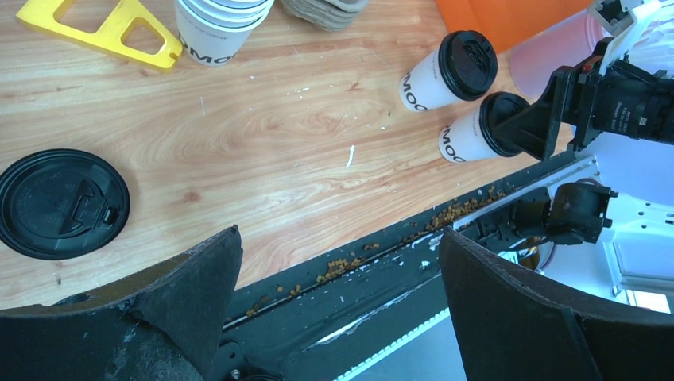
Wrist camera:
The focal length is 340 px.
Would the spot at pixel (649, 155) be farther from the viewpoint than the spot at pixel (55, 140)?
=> Yes
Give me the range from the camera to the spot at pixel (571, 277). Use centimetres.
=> 68.6 cm
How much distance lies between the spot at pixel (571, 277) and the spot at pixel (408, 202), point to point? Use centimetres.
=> 42.9 cm
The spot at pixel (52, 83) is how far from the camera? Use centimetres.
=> 32.8 cm
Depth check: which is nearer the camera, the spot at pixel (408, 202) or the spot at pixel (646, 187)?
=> The spot at pixel (408, 202)
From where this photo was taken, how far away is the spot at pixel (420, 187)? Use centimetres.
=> 52.7 cm
